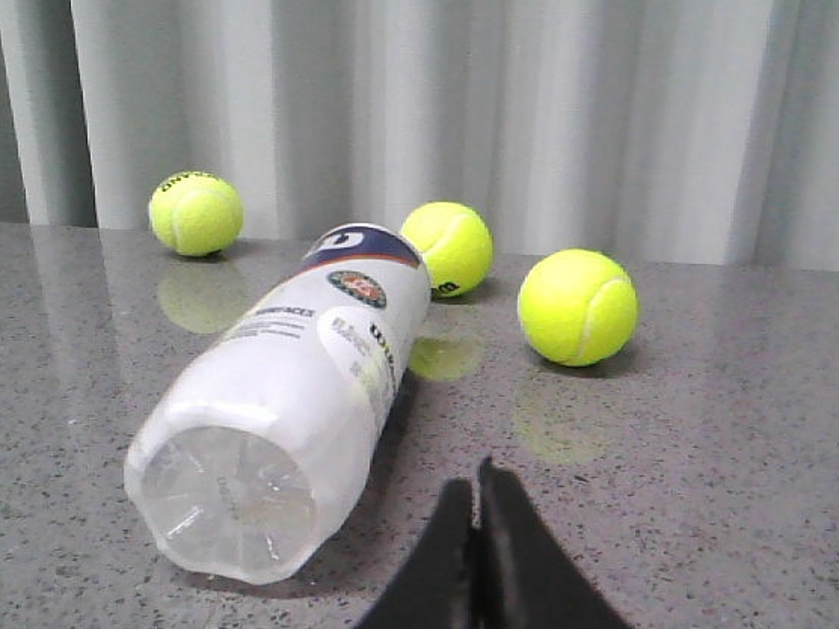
Question: Give the depth of the tennis can located at (284, 420) relative to the camera.
A. 22.5 centimeters
B. 44.9 centimeters
Answer: A

Question: Does the tennis can located at (284, 420) surpass 4 centimeters in width?
A. Yes
B. No
Answer: A

